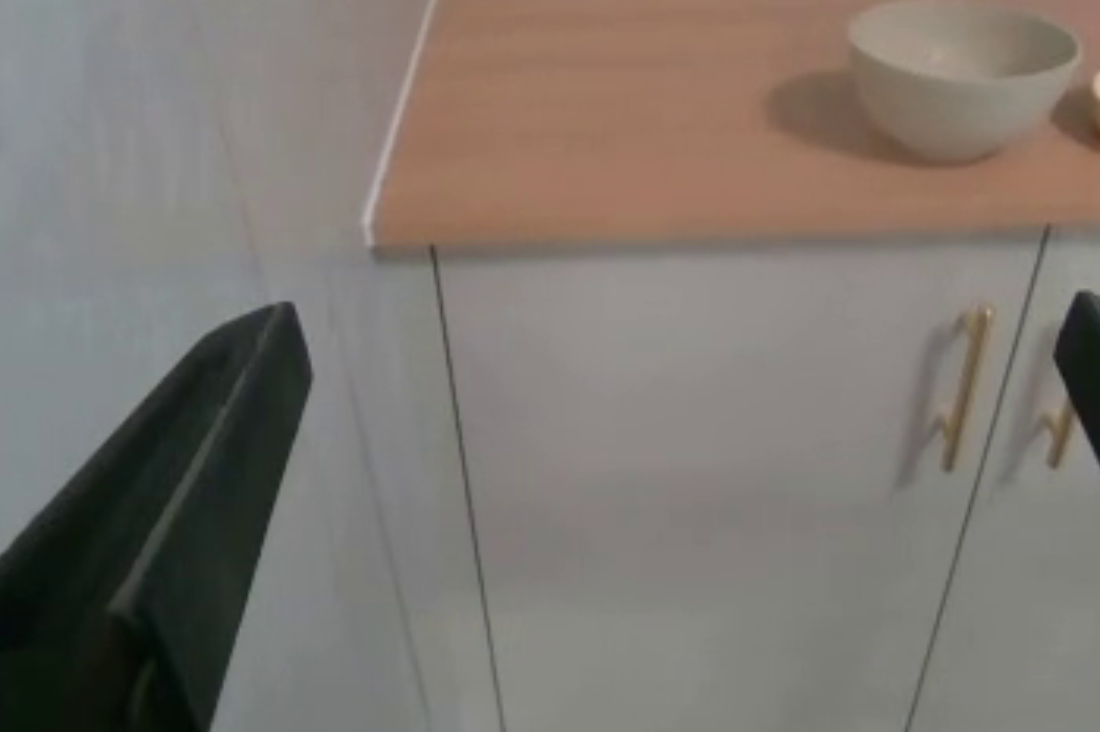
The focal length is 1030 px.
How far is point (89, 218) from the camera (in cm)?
27.5
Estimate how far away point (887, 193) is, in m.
0.621
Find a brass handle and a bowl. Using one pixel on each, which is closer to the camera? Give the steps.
Brass handle: pixel (975, 318), depth ≈ 66.6 cm
Bowl: pixel (963, 98), depth ≈ 59.7 cm
Compare the depths: 59.7 < 66.6
Closer: bowl
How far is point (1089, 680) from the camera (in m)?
0.951
